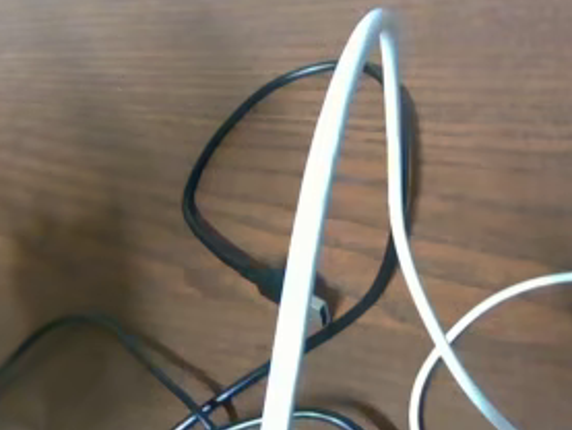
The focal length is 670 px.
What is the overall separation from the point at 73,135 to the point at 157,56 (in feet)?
0.21

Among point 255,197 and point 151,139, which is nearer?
point 255,197

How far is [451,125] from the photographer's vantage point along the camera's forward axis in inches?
11.02

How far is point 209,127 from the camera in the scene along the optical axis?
0.33 metres

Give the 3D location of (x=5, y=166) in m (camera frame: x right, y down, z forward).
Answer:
(-0.160, -0.027, 0.376)

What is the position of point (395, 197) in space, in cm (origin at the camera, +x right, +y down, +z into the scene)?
(4.2, -0.6, 26.7)

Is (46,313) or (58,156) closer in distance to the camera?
(46,313)

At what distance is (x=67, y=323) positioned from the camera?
306 millimetres

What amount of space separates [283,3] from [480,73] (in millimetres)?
114

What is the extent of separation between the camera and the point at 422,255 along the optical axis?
0.26 m

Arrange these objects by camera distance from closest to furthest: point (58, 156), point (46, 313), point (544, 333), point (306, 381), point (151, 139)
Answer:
point (544, 333)
point (306, 381)
point (46, 313)
point (151, 139)
point (58, 156)

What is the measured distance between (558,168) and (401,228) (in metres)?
0.06

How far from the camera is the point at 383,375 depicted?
24.1cm

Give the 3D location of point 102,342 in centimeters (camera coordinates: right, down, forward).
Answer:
(-8.3, 5.7, 29.4)

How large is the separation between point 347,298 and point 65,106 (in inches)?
8.39

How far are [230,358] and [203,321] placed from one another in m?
0.02

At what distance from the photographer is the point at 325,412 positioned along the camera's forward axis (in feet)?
0.78

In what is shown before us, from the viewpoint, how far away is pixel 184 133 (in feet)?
1.10

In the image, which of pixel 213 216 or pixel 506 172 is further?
pixel 213 216

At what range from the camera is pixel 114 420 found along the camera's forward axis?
0.27 m

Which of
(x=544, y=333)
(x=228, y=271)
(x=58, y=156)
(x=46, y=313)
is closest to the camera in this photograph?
(x=544, y=333)

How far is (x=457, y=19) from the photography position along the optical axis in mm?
303
